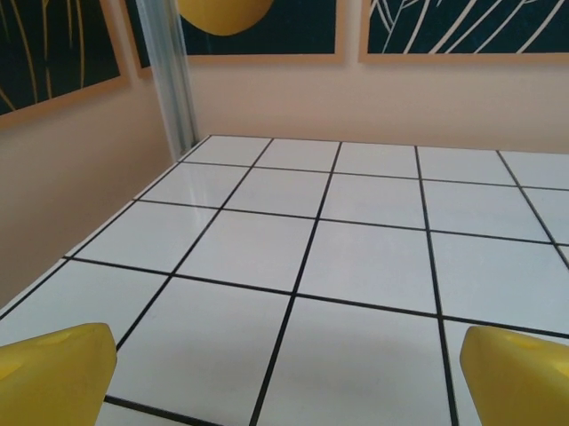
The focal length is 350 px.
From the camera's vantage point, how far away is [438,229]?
1.027ft

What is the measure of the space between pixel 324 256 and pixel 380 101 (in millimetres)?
284

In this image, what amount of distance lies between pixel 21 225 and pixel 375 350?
0.315 m

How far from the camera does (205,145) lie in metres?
0.511

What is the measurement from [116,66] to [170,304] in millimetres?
324

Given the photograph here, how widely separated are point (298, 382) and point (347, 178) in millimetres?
256

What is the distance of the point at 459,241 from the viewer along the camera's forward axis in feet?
0.974

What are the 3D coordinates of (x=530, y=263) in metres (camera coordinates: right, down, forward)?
(0.192, 0.038, 0.271)

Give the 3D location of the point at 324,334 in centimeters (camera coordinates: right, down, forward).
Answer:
(2.7, 7.7, 22.5)

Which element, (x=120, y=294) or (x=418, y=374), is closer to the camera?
(x=418, y=374)

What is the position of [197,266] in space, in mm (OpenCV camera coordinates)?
(-69, 42, 286)

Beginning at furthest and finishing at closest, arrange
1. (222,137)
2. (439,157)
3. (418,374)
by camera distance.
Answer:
(222,137), (439,157), (418,374)

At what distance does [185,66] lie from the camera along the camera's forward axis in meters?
0.516

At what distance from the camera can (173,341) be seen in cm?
22.5

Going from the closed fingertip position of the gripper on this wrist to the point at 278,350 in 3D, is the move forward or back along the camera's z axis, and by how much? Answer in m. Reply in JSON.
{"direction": "forward", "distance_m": 0.123}

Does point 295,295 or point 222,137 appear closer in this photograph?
point 295,295

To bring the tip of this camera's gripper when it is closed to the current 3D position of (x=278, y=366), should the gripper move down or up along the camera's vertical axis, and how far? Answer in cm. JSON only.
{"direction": "down", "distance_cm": 5.5}

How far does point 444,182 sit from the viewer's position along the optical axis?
1.263 ft

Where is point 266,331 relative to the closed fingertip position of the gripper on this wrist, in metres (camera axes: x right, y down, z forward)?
(-0.012, 0.042, 0.135)

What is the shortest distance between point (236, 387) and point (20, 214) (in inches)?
10.12

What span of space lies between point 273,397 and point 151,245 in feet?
0.593

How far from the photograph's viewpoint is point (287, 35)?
465 millimetres

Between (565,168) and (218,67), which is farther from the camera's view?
(218,67)

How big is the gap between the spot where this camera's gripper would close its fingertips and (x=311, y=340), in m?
0.137

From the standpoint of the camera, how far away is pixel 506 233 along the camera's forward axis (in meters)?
0.303

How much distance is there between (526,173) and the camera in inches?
15.49

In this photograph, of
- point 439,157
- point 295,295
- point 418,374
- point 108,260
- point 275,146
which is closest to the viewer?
point 418,374
